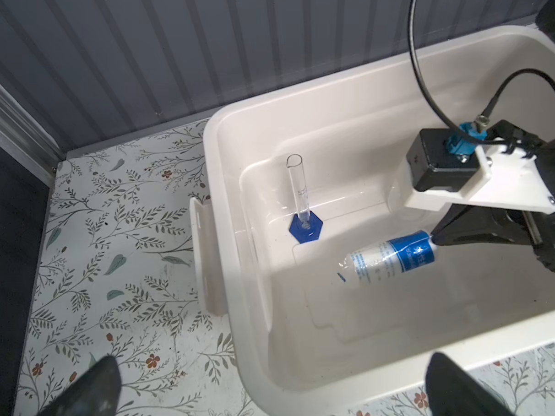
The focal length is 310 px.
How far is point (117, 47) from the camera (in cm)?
45.7
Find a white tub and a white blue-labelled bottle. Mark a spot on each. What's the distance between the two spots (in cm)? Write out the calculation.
White tub: at (333, 347), depth ≈ 32.7 cm
White blue-labelled bottle: at (397, 256), depth ≈ 30.0 cm
Offset across the image ≈ 11.1 cm
Depth offset = 32.7 − 30.0 = 2.7 cm
Distance = √(offset across the image² + depth offset²) = √(11.1² + 2.7²) = 11.4 cm
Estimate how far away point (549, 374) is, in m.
0.29
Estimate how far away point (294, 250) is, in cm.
38.8
